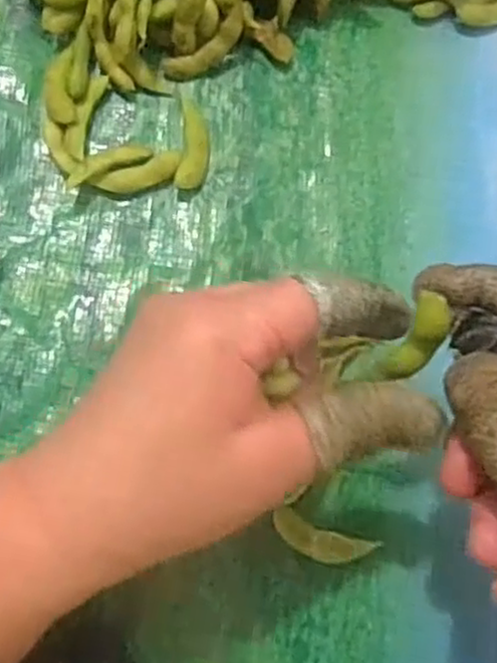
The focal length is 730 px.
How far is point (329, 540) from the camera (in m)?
0.28
